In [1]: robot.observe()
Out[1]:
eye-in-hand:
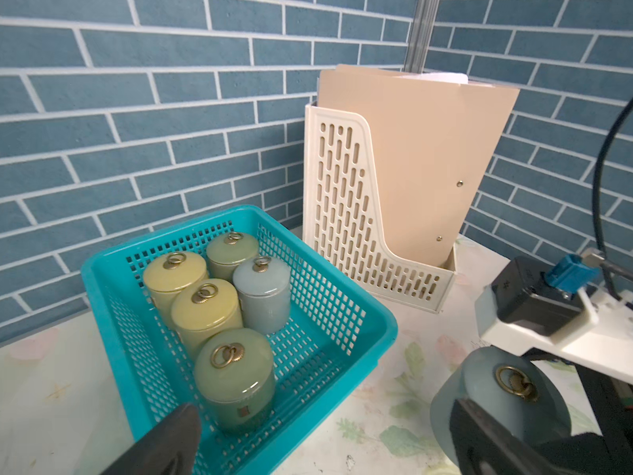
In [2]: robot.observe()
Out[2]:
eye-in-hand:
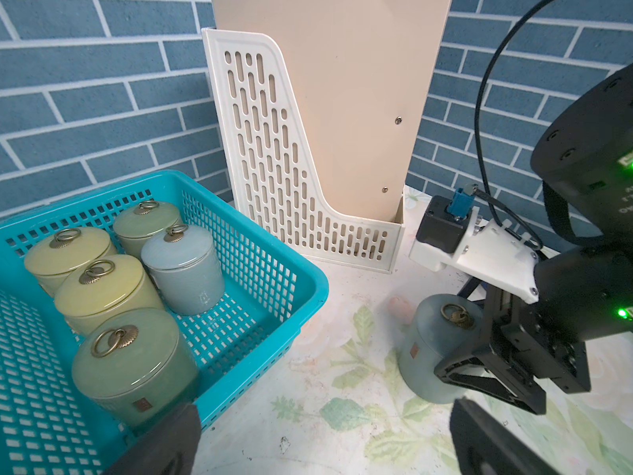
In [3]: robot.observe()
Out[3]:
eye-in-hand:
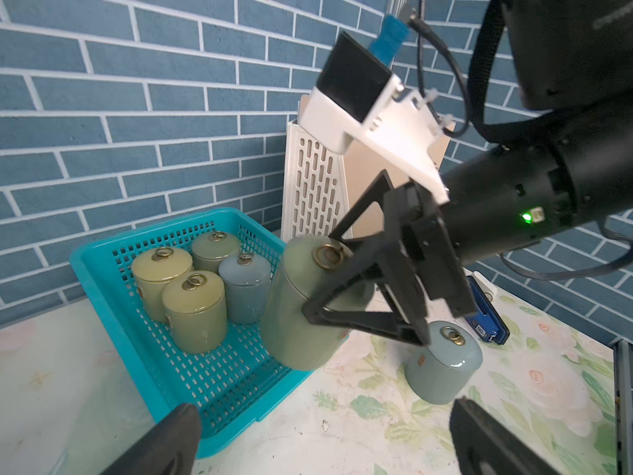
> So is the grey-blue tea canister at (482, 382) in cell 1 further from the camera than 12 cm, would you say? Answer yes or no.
yes
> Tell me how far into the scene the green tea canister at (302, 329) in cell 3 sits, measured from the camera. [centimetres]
Around 18.3 cm.
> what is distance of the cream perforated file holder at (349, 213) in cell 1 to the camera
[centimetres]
Roughly 41.7 cm from the viewpoint.
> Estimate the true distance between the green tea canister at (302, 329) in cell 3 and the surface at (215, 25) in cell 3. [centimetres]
Approximately 47.6 cm.
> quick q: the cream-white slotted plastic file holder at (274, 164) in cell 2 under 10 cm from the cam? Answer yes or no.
no
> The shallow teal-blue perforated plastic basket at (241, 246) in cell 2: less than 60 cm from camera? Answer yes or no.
yes
